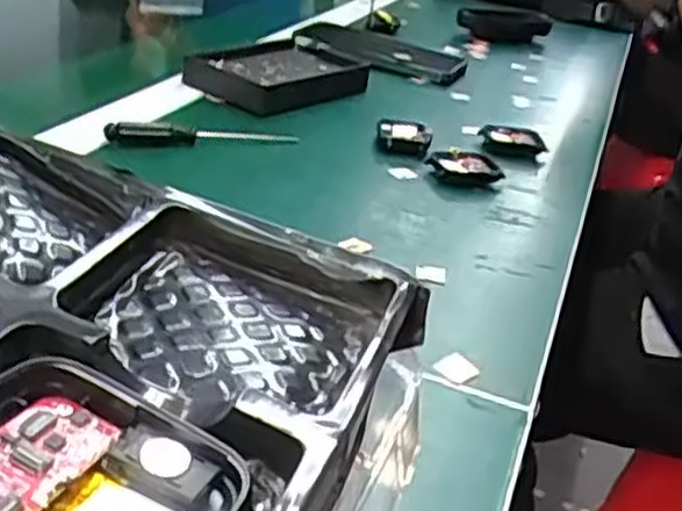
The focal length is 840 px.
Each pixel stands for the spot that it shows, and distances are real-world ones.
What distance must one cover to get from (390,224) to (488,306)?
0.077 meters

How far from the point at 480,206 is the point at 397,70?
0.289 metres

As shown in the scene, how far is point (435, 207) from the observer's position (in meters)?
0.516

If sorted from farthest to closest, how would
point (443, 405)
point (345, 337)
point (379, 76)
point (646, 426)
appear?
point (646, 426) > point (379, 76) > point (443, 405) > point (345, 337)

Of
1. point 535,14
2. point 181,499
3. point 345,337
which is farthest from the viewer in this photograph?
point 535,14

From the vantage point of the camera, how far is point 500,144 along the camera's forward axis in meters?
0.623

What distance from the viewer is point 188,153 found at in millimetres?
535

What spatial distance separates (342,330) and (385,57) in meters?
0.642

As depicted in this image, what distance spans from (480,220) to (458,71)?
0.334 meters

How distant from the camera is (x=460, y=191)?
0.544m

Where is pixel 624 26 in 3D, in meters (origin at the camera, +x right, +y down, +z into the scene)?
(0.383, -0.310, 1.157)

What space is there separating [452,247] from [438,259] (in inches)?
0.72

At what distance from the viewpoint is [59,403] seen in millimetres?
128

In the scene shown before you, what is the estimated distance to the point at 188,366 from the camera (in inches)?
5.81

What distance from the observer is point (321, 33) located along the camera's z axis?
0.818m

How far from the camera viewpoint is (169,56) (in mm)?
1800

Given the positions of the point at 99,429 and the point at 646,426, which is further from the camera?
the point at 646,426

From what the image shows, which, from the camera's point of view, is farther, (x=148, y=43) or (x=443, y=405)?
(x=148, y=43)

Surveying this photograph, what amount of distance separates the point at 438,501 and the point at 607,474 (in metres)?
1.256

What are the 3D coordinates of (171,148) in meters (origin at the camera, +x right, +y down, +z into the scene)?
(-0.110, -0.069, 0.537)

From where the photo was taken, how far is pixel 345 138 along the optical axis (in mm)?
595

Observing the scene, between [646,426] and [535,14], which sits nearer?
[646,426]

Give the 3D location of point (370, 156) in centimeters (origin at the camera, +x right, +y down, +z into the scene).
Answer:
(2.0, -6.9, 58.1)
